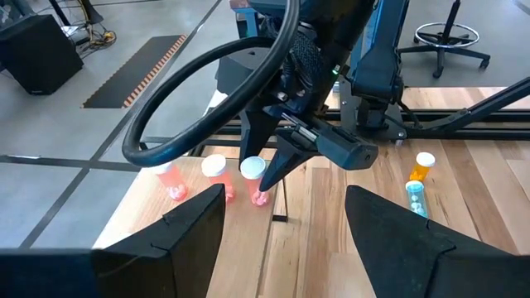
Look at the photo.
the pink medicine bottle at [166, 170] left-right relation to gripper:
left
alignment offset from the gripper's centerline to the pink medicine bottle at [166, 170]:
12.4 centimeters left, then 6.9 centimeters down
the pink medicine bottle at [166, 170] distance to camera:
30.3 centimeters
